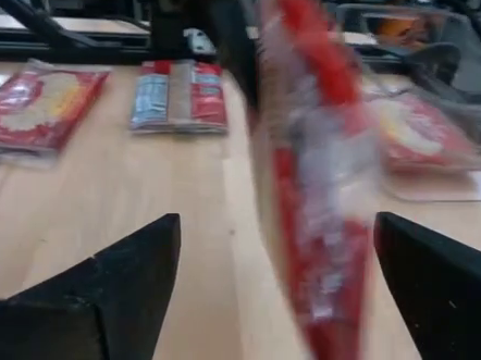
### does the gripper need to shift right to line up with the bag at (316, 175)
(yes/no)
Yes.

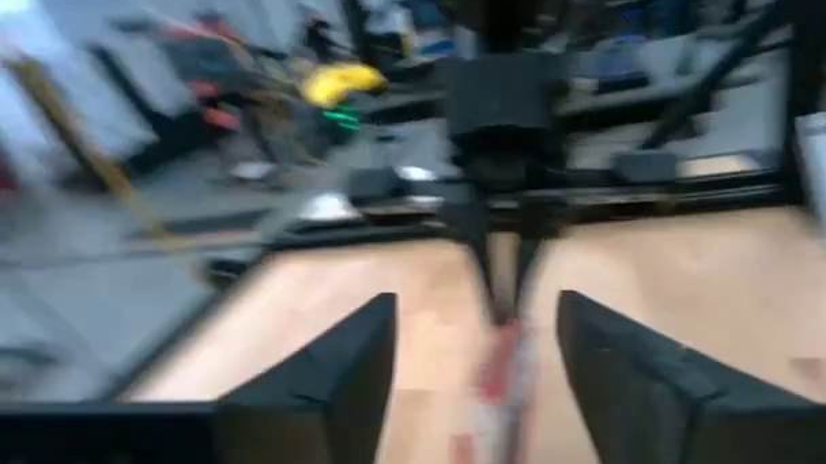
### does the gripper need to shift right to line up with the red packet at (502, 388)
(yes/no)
Yes.

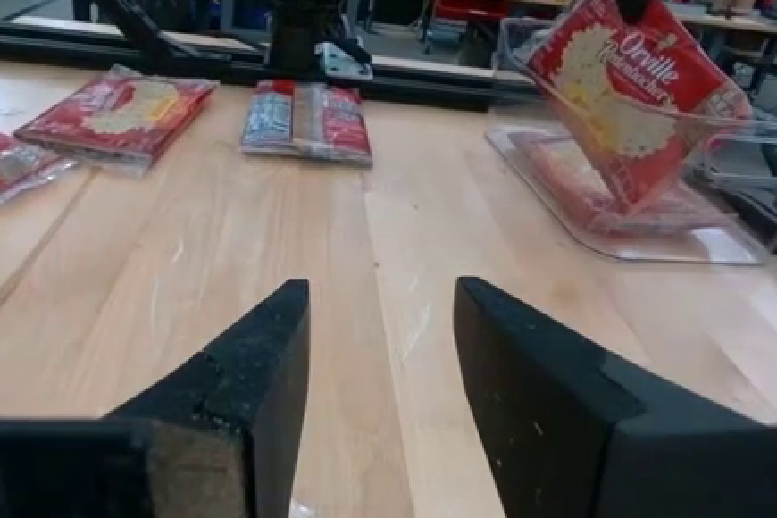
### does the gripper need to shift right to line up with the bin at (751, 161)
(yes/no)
Yes.

